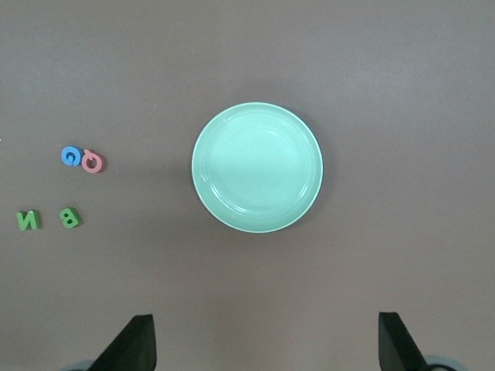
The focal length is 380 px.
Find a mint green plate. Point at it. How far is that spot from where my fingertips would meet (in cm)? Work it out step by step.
Where the fingertips would meet: at (266, 319), depth ≈ 16.4 cm
Mint green plate: at (257, 167), depth ≈ 59.2 cm
Ahead = object depth - fingertip depth = 59.2 - 16.4 = 42.8 cm
Right of the fingertips ≈ -4.2 cm
Down from the fingertips ≈ -8.1 cm
Straight-line distance = sqrt(ahead^2 + right^2 + down^2) = sqrt(42.8^2 + (-4.2)^2 + (-8.1)^2) = 43.8 cm
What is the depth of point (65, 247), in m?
0.633
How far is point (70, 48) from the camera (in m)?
0.578
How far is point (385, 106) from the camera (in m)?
0.569
